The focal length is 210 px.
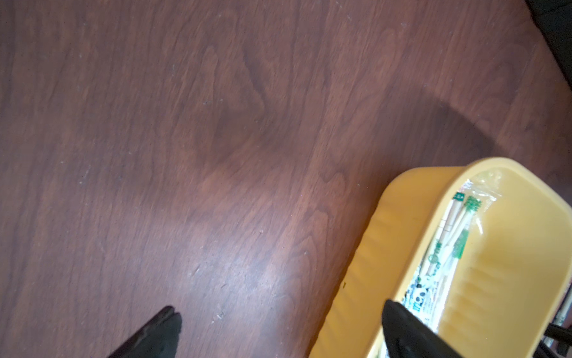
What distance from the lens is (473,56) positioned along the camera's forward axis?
196 millimetres

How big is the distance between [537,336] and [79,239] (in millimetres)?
348

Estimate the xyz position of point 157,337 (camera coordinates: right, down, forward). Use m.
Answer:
(-0.042, 0.049, 0.069)

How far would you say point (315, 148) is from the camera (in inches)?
6.65

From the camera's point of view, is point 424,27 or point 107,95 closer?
point 107,95

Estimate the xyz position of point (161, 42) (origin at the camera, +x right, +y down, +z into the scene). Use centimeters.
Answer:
(-7.6, -7.8, 13.3)

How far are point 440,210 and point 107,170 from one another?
20.2 cm

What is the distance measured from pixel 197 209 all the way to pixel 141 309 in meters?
0.077

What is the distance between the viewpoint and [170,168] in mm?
143

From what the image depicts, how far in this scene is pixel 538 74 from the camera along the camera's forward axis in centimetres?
21.9

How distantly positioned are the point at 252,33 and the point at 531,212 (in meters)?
0.253

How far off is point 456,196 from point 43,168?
0.970 feet

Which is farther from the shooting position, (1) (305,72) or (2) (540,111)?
(2) (540,111)

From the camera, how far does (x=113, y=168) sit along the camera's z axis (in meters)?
0.135

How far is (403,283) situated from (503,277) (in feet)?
0.511

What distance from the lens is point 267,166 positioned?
0.161 meters

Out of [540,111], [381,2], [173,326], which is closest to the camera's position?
[173,326]

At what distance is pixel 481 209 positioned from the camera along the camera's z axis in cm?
20.4

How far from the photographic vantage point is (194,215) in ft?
0.497

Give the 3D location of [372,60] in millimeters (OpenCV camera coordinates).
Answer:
(68, -86, 171)

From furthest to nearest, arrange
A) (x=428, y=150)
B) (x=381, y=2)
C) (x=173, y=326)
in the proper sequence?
1. (x=428, y=150)
2. (x=381, y=2)
3. (x=173, y=326)

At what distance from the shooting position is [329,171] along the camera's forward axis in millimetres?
174

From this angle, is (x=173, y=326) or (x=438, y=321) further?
(x=438, y=321)
